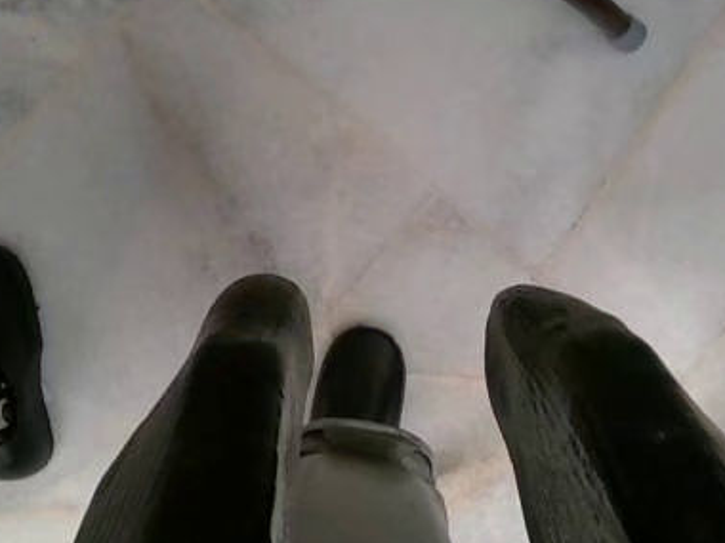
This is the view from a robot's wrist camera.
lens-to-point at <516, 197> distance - 65.6 cm
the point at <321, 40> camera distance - 65.4 cm
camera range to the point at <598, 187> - 65.7 cm
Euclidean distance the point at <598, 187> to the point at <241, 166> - 30.3 cm
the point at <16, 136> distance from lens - 65.2 cm
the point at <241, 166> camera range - 65.4 cm
